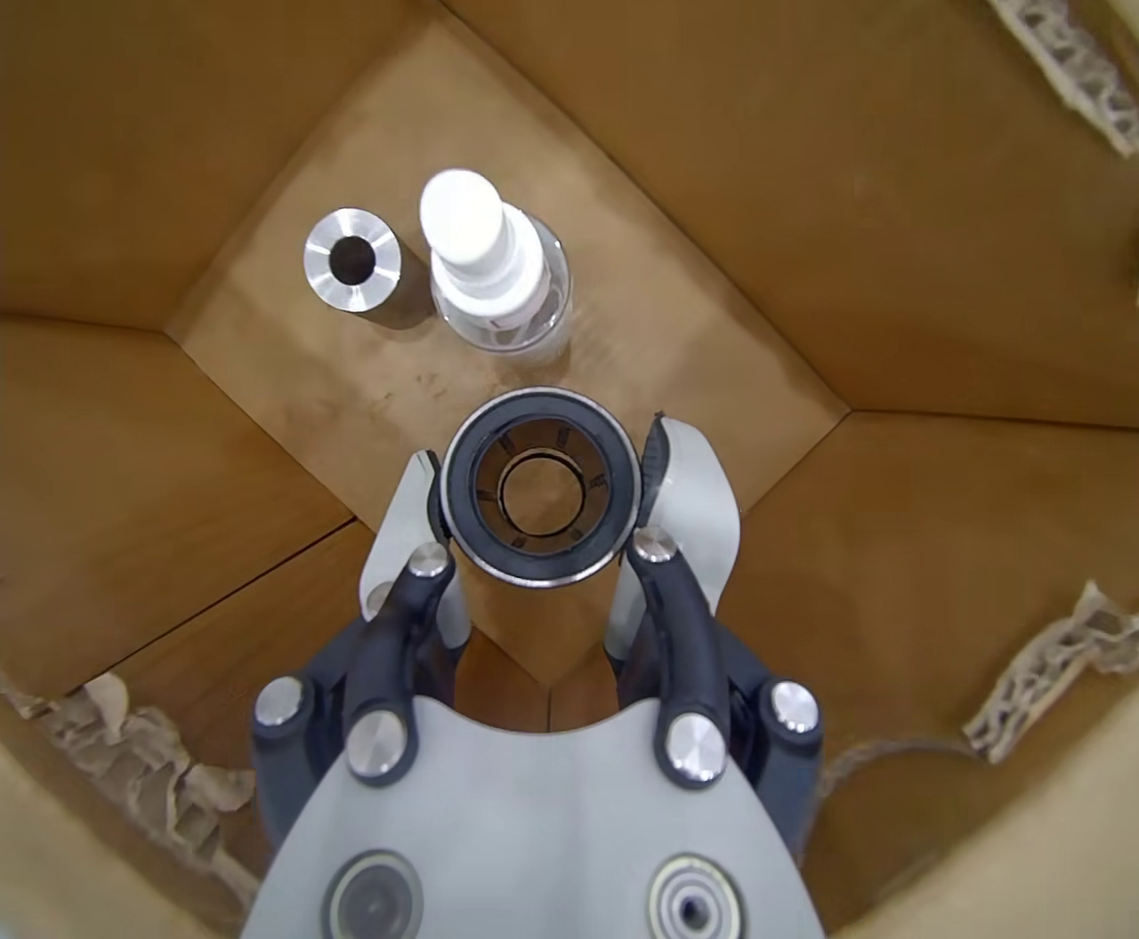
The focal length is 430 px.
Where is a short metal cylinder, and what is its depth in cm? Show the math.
Location: (382, 268)
Edge pixels: (352, 208), (352, 313)
Size in the image = 313 − 208 = 105 px
Real size ≈ 3.9 cm
Distance = focal length × real size ÷ size in the image = 430 × 3.9 ÷ 105 = 16.0 cm
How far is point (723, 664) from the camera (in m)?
0.072
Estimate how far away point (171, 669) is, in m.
0.107
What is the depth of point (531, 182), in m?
0.198
